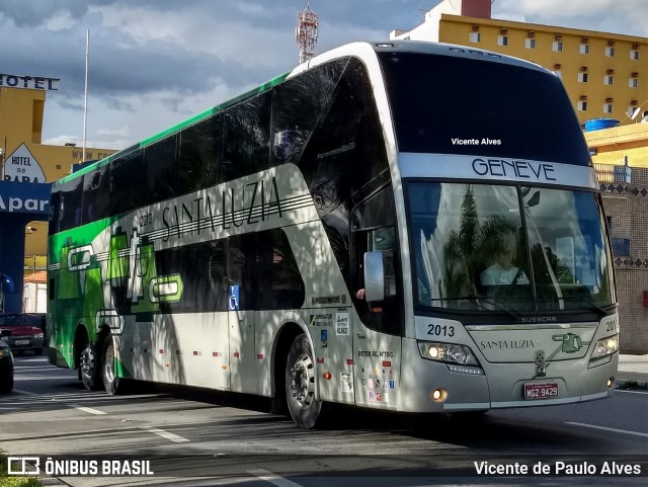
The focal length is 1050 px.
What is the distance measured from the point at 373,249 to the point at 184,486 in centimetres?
334

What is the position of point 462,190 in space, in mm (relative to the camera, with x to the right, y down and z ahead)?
(1384, -527, 10477)

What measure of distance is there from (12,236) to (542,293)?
3866 cm

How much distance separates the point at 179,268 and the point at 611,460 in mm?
8015

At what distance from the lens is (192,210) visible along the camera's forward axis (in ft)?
51.0

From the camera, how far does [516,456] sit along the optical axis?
10.1 m

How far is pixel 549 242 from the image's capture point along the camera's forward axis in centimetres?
1068

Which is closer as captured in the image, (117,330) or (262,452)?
(262,452)

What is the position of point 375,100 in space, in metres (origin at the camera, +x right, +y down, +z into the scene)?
(0.53, -1.48, 10.85)

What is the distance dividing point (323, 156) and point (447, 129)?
166cm

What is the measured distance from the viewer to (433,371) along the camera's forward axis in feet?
32.6

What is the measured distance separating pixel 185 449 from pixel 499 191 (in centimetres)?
420

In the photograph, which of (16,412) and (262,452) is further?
(16,412)

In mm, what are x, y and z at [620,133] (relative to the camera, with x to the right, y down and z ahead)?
(13981, -5210, 49375)

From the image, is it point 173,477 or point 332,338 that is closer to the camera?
point 173,477

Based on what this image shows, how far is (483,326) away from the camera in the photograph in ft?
33.1

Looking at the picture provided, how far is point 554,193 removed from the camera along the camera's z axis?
35.8 feet

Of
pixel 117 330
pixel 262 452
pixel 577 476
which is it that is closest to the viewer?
pixel 577 476

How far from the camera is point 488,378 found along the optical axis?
1005cm

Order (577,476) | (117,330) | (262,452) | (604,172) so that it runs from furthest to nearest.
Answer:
(604,172)
(117,330)
(262,452)
(577,476)

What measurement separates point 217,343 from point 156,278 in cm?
289

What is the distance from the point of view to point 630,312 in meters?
41.1

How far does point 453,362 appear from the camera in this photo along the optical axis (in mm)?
10008
